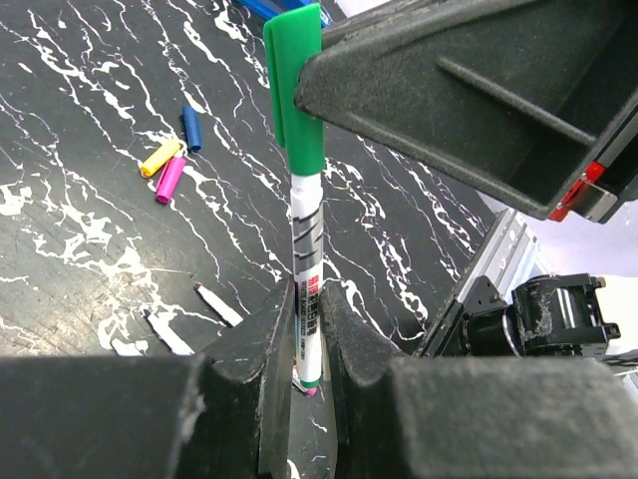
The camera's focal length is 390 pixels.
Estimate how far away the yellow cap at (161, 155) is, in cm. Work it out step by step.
Actual size ~ 4.3 cm
Opposite edges: (141, 174), (177, 141)
Apparent size = sqrt((177 - 141)**2 + (174 - 141)**2) = 49 px
Distance from the camera = focal length * actual size / apparent size = 390 * 4.3 / 49 = 34.2 cm
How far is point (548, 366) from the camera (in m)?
0.034
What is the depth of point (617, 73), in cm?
10.1
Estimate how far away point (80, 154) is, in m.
0.298
